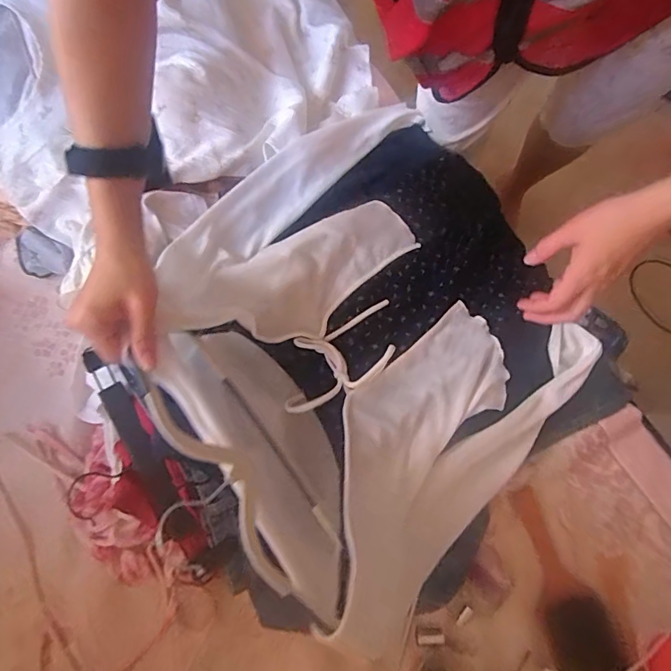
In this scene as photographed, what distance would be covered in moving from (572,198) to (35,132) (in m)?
1.453

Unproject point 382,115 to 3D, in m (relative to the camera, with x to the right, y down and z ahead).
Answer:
(0.069, -0.328, 0.662)

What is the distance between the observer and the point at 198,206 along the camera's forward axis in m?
0.617

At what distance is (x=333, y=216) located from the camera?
586mm

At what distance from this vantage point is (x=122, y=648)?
0.533 metres

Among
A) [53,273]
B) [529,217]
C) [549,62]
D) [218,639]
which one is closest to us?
[549,62]

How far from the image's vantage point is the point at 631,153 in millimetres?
1343

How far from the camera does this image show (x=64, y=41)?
298 millimetres

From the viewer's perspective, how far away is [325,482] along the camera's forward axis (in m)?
0.483

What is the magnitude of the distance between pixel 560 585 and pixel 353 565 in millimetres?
323

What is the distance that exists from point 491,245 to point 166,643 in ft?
2.065

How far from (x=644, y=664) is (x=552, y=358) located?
0.349 m

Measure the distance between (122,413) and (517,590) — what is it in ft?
1.691

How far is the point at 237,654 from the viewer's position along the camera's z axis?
0.560 m

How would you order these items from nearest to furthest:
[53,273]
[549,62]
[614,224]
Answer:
1. [614,224]
2. [549,62]
3. [53,273]

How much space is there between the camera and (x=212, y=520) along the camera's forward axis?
518mm

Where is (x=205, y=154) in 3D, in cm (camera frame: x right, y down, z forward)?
(-17.7, -24.7, 59.6)

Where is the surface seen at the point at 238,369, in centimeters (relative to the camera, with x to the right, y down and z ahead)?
(-11.2, 3.7, 52.2)

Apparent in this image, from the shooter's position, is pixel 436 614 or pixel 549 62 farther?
pixel 436 614

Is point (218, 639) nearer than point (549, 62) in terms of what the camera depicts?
No

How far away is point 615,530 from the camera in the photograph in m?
0.619

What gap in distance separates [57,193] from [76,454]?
0.347 meters

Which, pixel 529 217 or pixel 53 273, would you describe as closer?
pixel 53 273
